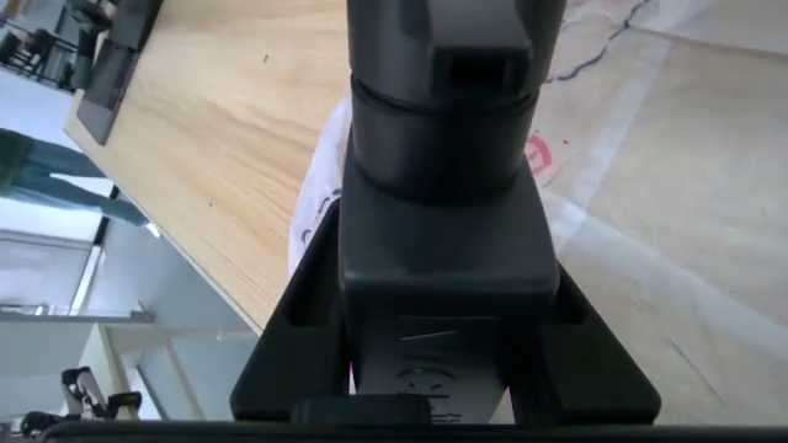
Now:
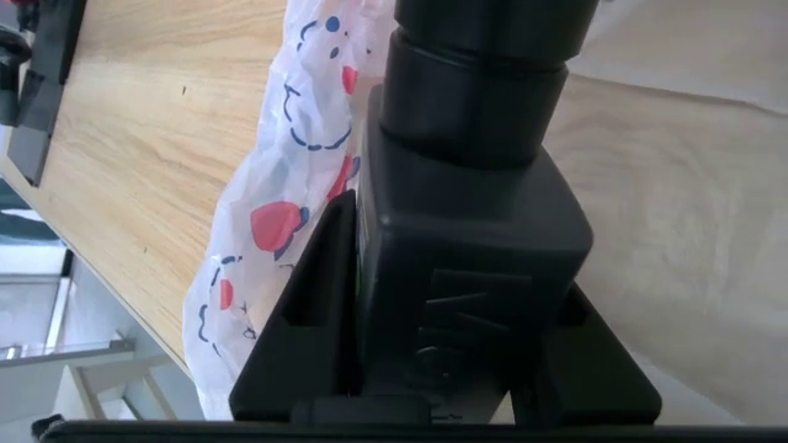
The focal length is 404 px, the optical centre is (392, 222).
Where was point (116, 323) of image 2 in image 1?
[139, 293]
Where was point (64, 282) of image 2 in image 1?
[95, 250]
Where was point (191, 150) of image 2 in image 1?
[269, 113]
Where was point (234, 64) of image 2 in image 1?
[321, 36]
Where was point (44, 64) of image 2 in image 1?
[123, 34]
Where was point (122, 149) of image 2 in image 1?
[195, 111]
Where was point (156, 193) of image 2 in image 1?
[228, 152]
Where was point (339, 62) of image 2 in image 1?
hidden
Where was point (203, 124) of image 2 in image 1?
[284, 90]
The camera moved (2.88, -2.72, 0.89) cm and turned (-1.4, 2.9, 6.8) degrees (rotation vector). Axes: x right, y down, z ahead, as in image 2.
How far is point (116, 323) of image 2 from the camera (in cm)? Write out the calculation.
Match in image 1: (139, 293)
Lens distortion: small
Corrected for the turn = (139, 293) rotated by (1.4, -2.9, -6.8) degrees = (121, 317)
Parallax in y = 317 − 323 = -6 px, too small to triangulate
Depth by eye ≈ 253.4 cm
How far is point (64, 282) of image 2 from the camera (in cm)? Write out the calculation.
Match in image 1: (95, 250)
Lens distortion: small
Corrected for the turn = (95, 250) rotated by (1.4, -2.9, -6.8) degrees = (68, 279)
Parallax in x = 68 − 64 = 4 px, too small to triangulate
Depth by eye ≈ 329.4 cm
